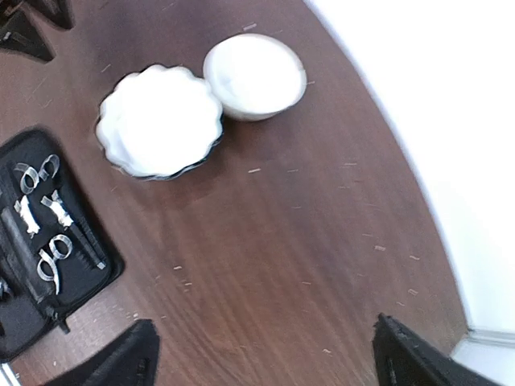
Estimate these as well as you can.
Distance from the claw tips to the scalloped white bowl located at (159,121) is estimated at 10 in.
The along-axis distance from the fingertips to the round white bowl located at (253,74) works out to 11 in.
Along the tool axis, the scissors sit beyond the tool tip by 7 in.
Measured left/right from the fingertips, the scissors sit 10 in left.
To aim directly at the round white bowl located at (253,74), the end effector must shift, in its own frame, up.
